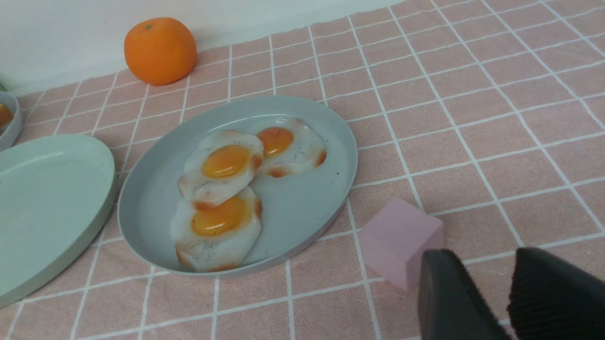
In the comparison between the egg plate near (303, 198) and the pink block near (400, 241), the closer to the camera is the pink block.
